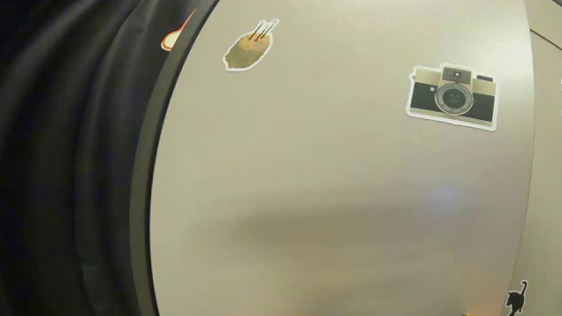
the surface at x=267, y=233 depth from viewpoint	14 cm
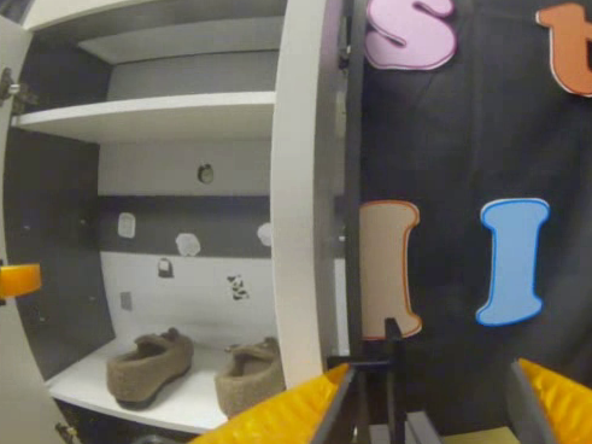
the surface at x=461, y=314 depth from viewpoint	68 cm
